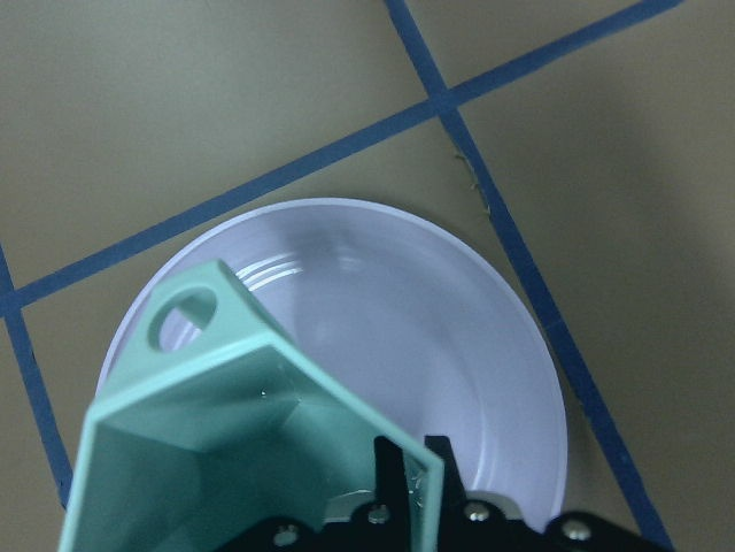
Q: How far apart are the surface at (651, 353) and the cup at (229, 427) in real space, point to point (centimetres)? No need to be exact.
A: About 18 centimeters.
Q: How far apart are the surface at (645, 503) and the surface at (252, 60) in real space, point to point (centimetres)? No need to be exact.
A: About 28 centimeters.
Q: How far apart are the surface at (384, 507) and the surface at (371, 244) in real space, point to point (centimetres)? No need to be exact.
A: About 14 centimeters.
Q: How far apart are the surface at (616, 204) and the surface at (548, 507) in real space, point to point (centimetres)? No need to be exact.
A: About 14 centimeters.
Q: In terms of distance to the camera, which is greater: the surface at (645, 503) or the cup at (229, 427)?
A: The surface at (645, 503).
Q: From this vantage point, how far off is the surface at (548, 507) (centimetres)? No need to be exact.
A: Around 21 centimeters.
Q: So how far away from us is the surface at (616, 204) in this picture (centimetres)? No need to be exact.
A: 24 centimeters or so.
